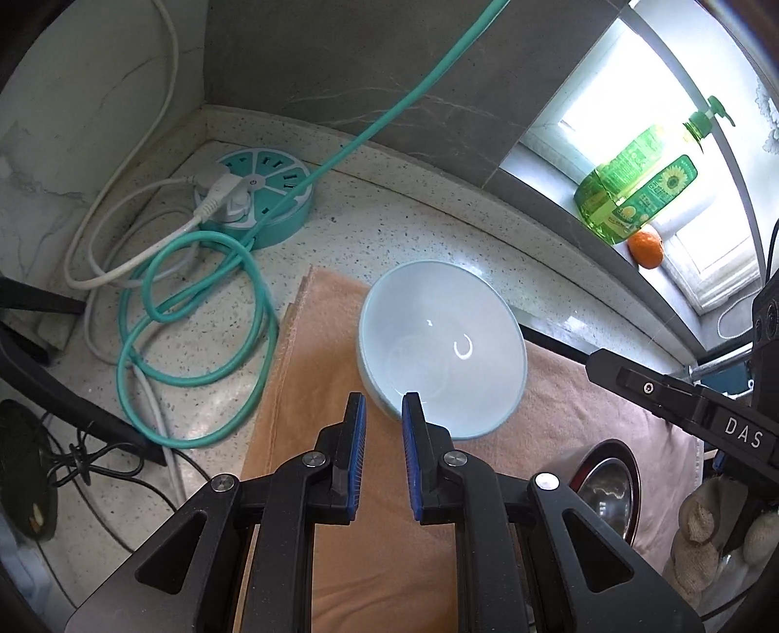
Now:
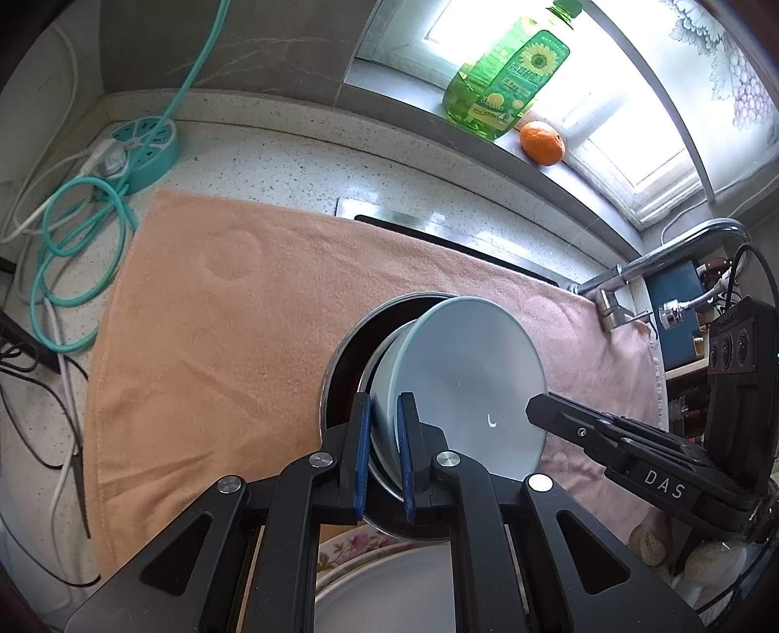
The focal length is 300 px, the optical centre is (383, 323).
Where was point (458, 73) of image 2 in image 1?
[594, 172]
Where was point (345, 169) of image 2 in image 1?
[487, 261]
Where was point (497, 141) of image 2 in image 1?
[615, 245]
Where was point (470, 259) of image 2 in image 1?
hidden
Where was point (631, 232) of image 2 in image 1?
[693, 319]
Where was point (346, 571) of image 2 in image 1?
out of view
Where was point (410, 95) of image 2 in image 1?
[549, 186]
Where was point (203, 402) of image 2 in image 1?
[388, 529]
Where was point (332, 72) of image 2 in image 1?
[492, 154]
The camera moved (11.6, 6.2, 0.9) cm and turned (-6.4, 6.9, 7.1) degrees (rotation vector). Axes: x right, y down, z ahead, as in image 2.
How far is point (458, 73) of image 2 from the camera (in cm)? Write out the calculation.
In image 1: (594, 172)
Lens distortion: too large to triangulate
Depth by eye ~ 27.4 cm
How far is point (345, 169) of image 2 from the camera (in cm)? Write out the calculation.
In image 1: (487, 261)
Lens distortion: too large to triangulate
Depth by eye ~ 32.6 cm
